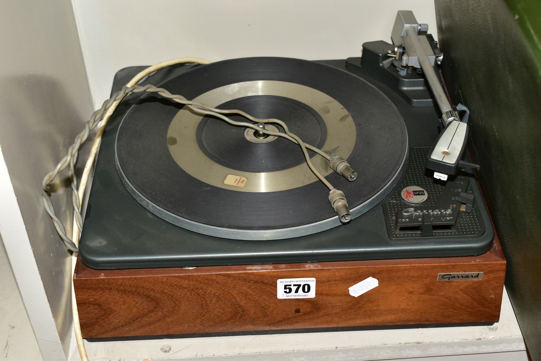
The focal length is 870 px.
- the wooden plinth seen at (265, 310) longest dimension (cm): 37.1
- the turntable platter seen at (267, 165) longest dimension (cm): 27.2
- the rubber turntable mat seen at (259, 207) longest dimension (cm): 26.8
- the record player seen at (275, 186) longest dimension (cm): 35.1
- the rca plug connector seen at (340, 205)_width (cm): 1.3
